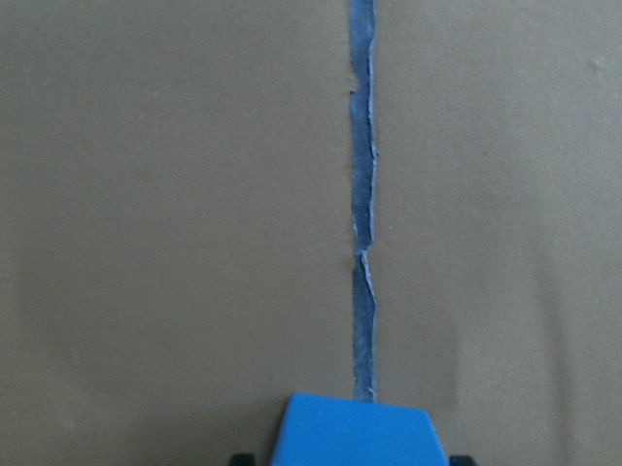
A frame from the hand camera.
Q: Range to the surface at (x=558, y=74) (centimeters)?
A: approximately 15.5 cm
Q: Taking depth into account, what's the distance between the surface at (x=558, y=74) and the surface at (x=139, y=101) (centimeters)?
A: approximately 14.8 cm
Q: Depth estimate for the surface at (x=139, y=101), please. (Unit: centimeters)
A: approximately 16.3 cm
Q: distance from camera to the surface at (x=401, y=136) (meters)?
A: approximately 0.159 m
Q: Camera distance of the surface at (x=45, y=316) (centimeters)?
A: approximately 17.0 cm
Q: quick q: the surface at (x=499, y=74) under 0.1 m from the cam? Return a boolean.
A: false
